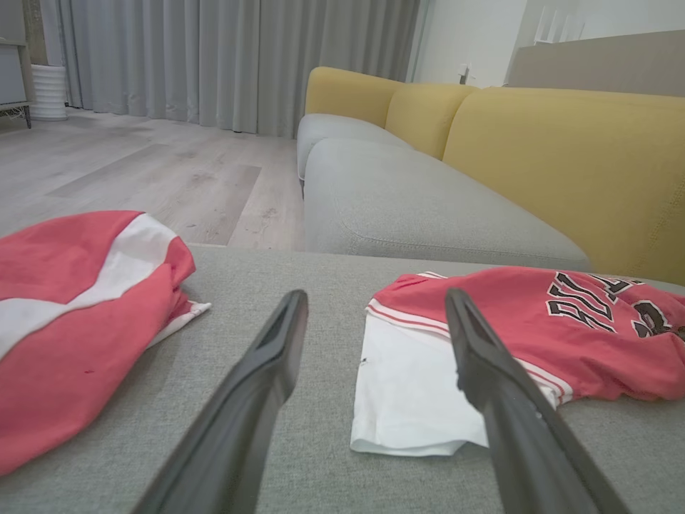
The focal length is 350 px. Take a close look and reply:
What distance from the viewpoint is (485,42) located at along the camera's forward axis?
191.0 cm

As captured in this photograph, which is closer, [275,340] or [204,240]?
[275,340]

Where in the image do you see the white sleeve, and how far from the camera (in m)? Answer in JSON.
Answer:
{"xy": [412, 385], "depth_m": 0.214}

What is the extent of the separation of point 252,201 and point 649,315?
156.6 cm

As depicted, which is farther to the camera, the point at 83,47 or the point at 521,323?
the point at 83,47

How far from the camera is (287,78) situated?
331.3 centimetres

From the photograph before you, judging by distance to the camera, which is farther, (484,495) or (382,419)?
(382,419)

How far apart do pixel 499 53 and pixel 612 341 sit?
1.995 m

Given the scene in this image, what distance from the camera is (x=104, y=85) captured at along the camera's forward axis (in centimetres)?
317.7

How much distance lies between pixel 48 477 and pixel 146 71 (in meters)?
3.806

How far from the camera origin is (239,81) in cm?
324.7

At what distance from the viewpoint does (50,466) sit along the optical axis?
15.6 centimetres

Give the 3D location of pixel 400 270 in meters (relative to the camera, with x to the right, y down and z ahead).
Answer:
(0.065, 0.015, 0.386)

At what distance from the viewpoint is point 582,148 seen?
79.3 centimetres

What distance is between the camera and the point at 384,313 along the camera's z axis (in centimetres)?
28.1

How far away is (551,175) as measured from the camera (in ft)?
2.898

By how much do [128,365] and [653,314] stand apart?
403mm

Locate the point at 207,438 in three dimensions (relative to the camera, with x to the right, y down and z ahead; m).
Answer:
(-0.024, 0.032, 0.062)
